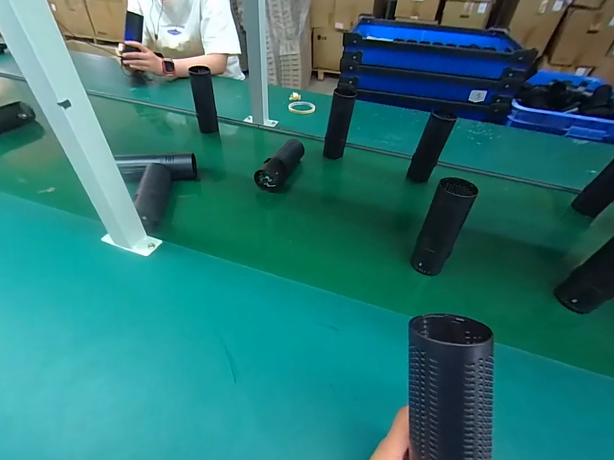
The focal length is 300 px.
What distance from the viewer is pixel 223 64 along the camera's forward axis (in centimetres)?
120.5

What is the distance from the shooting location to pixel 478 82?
3.301ft

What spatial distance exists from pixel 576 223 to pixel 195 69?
1.01 metres

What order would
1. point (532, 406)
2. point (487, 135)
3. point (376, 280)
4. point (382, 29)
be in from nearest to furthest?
point (532, 406), point (376, 280), point (487, 135), point (382, 29)

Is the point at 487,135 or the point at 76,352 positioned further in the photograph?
the point at 487,135

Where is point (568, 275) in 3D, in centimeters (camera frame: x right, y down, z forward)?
(41.6, 7.3, 48.3)

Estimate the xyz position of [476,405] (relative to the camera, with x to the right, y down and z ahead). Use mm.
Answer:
(108, 111, 193)

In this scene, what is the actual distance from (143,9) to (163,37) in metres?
0.12

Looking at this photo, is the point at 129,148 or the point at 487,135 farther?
the point at 129,148

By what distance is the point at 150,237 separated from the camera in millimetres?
539

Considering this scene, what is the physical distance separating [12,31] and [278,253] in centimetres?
52.5

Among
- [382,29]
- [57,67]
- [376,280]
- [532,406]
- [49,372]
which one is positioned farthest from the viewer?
[382,29]

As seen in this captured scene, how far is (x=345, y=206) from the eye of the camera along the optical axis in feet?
2.44

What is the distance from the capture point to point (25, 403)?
0.35 metres

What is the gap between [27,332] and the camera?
0.42 m

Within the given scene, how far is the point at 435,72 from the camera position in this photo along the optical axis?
3.844ft

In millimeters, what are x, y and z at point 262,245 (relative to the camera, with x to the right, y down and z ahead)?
(-102, 36, 702)

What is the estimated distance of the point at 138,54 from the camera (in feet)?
3.37

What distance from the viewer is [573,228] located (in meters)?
0.74

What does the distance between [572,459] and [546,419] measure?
0.05 m

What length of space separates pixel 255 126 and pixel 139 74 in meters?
0.58

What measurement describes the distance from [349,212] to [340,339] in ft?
1.23

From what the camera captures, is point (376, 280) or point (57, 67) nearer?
point (57, 67)
